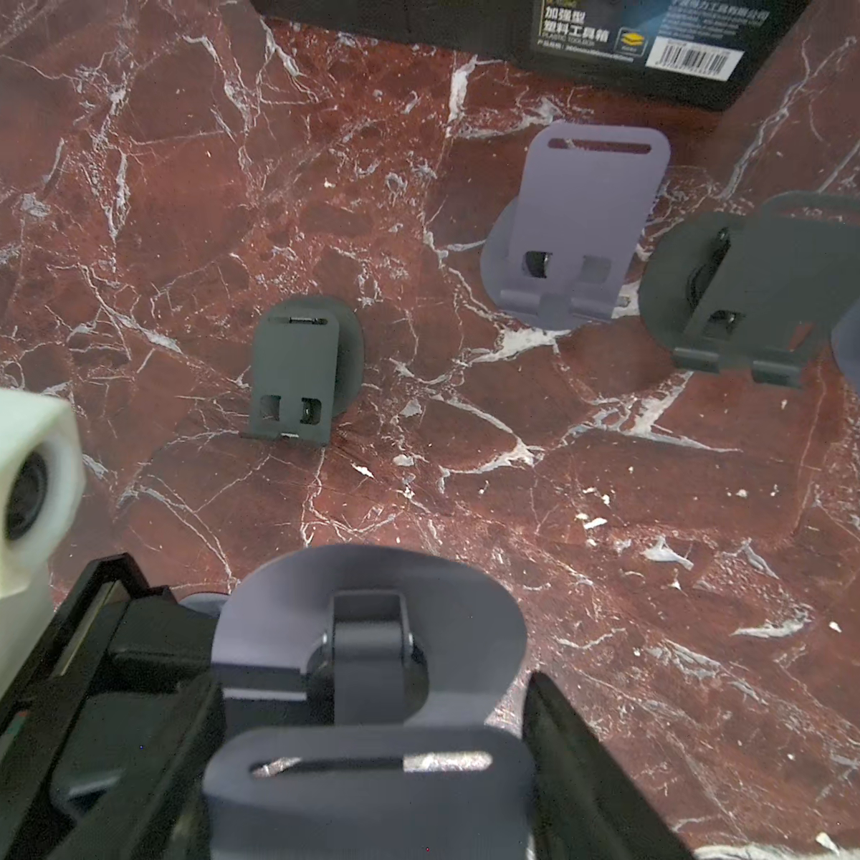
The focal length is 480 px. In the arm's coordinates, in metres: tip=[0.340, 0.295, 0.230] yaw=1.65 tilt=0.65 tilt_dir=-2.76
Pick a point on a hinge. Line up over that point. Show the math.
Hinge: pixel (366, 642)
Where the gripper would land: (371, 699)
Offset right in the image ≈ -0.004 m
Offset up in the image ≈ 0.006 m
Image right, in the arm's axes = (cos(yaw), sin(yaw)) = (cos(1.65), sin(1.65)) = (-0.079, 0.997)
Image up, in the arm's axes = (-sin(yaw), cos(yaw)) = (-0.997, -0.079)
Move = offset right * image right + offset up * image up = -0.004 * (-0.079, 0.997) + 0.006 * (-0.997, -0.079) = (-0.006, -0.004) m
Goal = tip + move = (0.340, 0.295) + (-0.006, -0.004) = (0.334, 0.291) m
Length of the move = sqrt((-0.006)^2 + (-0.004)^2) = 0.007 m
Already lined up (within 0.02 m)? 0.007 < 0.02, so yes
